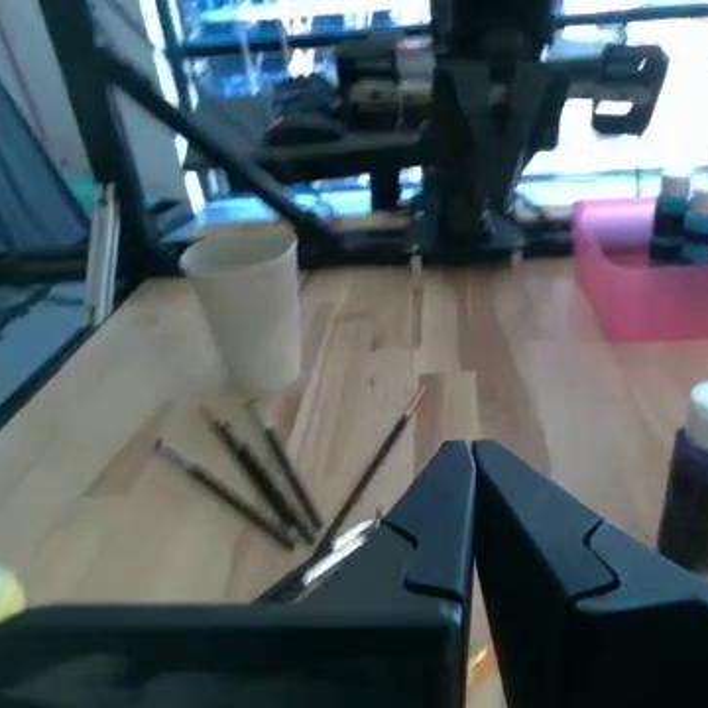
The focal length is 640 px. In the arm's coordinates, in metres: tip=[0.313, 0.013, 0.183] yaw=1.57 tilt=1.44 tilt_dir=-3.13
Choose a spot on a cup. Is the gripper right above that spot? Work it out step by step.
Cup: pixel (231, 278)
Going straight down, the gripper lands: below the image
Error right in the image: about -0.145 m
Error up in the image: about 0.317 m
Image right, in the arm's axes = (cos(yaw), sin(yaw)) = (cos(1.57), sin(1.57)) = (0.001, 1.000)
Image up, in the arm's axes = (-sin(yaw), cos(yaw)) = (-1.000, 0.001)
Move = error right * image right + error up * image up = -0.145 * (0.001, 1.000) + 0.317 * (-1.000, 0.001) = (-0.317, -0.145) m
Target = tip + move = (0.313, 0.013) + (-0.317, -0.145) = (-0.004, -0.132) m
Length of the move = sqrt((-0.317)^2 + (-0.145)^2) = 0.349 m
Lined up (within 0.02 m)? 0.349 >= 0.02, so no
